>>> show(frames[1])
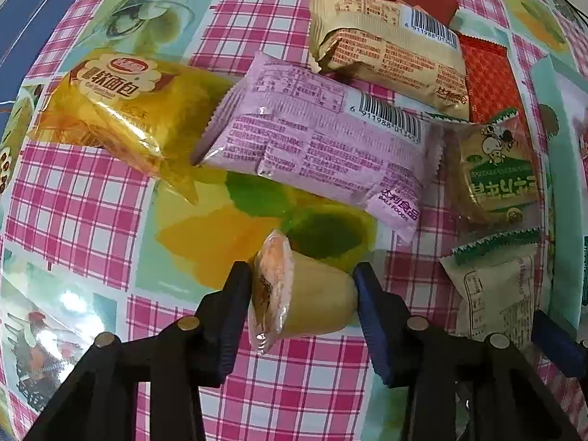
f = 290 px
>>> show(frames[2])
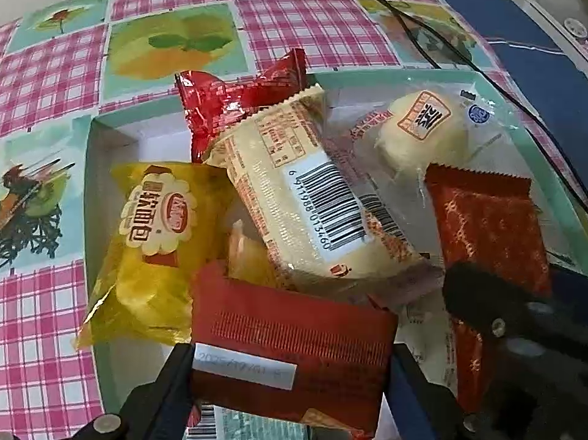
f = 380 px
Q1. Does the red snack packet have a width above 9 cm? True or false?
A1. False.

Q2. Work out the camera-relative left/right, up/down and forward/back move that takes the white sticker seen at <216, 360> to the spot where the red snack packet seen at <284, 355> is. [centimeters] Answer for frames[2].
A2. 2.0 cm to the right; 0.2 cm up; 0.1 cm forward.

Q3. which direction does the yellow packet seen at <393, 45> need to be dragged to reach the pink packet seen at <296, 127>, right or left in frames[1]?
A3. Left.

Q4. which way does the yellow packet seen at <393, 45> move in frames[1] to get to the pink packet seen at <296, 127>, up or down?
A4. Down.

